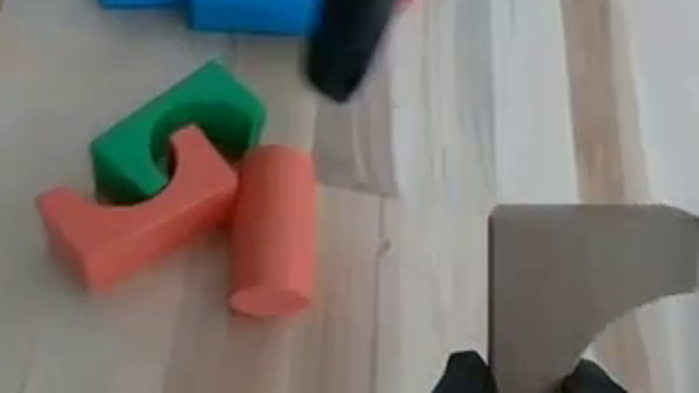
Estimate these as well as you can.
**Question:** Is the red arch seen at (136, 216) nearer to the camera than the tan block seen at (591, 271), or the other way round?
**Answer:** tan block

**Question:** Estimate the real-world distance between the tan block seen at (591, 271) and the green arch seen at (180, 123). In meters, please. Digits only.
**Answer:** 0.216

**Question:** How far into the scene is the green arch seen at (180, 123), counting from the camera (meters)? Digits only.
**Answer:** 0.272

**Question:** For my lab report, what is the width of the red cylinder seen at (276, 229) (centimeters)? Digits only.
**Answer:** 3.1

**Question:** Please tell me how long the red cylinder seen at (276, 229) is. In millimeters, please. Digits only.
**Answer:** 66

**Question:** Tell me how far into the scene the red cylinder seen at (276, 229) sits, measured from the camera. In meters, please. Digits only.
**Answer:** 0.264

